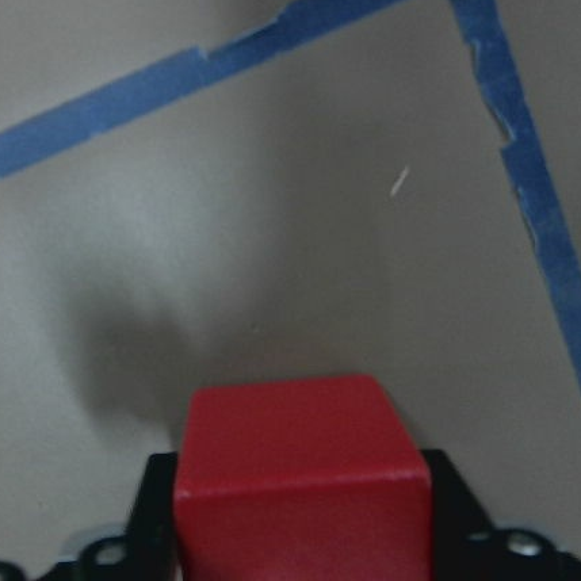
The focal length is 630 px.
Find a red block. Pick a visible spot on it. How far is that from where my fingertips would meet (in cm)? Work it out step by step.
Where the fingertips would meet: pixel (294, 483), depth ≈ 16.0 cm
Red block: pixel (304, 485), depth ≈ 11.9 cm
Ahead = object depth - fingertip depth = 11.9 - 16.0 = -4.1 cm
Right of the fingertips ≈ -0.1 cm
Down from the fingertips ≈ -1.4 cm
Total distance = √(ahead² + right² + down²) = √((-4.1)² + (-0.1)² + (-1.4)²) = 4.3 cm
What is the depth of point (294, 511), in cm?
12.1
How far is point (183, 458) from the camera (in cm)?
13.0
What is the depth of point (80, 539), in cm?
17.5
